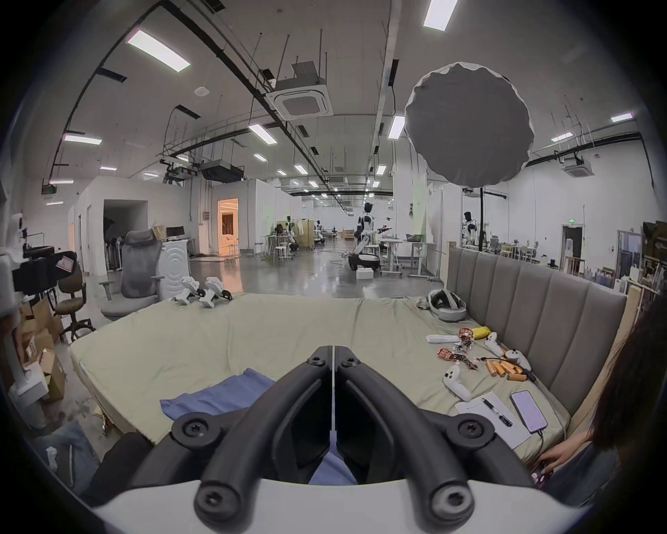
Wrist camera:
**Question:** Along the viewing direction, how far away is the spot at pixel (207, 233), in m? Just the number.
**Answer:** 6.97

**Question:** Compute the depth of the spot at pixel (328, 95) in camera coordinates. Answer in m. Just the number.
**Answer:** 2.52

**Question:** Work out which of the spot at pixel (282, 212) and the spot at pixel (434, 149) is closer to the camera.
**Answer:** spot at pixel (434, 149)

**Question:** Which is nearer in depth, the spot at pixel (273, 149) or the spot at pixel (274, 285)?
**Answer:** spot at pixel (274, 285)

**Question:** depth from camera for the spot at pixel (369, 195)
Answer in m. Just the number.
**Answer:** 7.32

